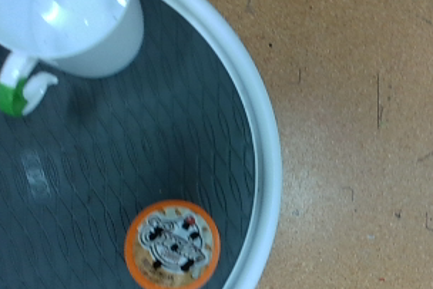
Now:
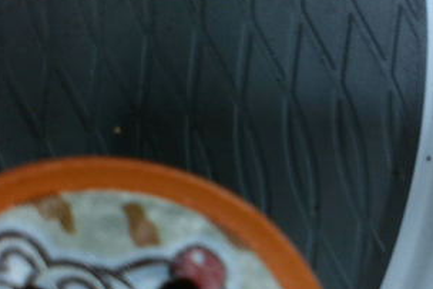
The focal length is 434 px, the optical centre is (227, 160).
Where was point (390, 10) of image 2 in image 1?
[241, 146]
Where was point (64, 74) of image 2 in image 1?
[142, 176]
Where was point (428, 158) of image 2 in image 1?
[258, 191]
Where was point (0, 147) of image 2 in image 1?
[123, 201]
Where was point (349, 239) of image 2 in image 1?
[237, 219]
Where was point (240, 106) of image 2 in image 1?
[198, 180]
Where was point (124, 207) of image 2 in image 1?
[174, 210]
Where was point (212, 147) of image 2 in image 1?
[191, 194]
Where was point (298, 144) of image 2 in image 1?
[218, 190]
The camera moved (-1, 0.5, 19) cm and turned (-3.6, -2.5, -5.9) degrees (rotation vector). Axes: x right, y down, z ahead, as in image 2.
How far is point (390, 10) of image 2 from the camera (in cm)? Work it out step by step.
In image 1: (241, 146)
Lens distortion: small
With the camera's turn undone = (241, 146) rotated by (3.6, 2.5, 5.9) degrees = (263, 121)
Shift in x = 263 - 390 = -127 px
Pixels from centre = 263 - 227 = 36 px
Depth = (focal length × move right - pixels from centre × move ahead) / shift = (434 × (-1) - 36 × 19) / (-127) = (-434 - 684) / (-127) = -1118 / (-127) = 8.8 cm
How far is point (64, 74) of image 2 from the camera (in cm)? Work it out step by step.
In image 1: (142, 176)
Lens distortion: small
With the camera's turn undone = (142, 176) rotated by (3.6, 2.5, 5.9) degrees = (162, 141)
Shift in x = 162 - 64 = 98 px
Pixels from centre = 162 - 227 = -65 px
Depth = (focal length × move right - pixels from centre × move ahead) / shift = (434 × (-1) - (-65) × 19) / 98 = (-434 - (-1235)) / 98 = 801 / 98 = 8.2 cm
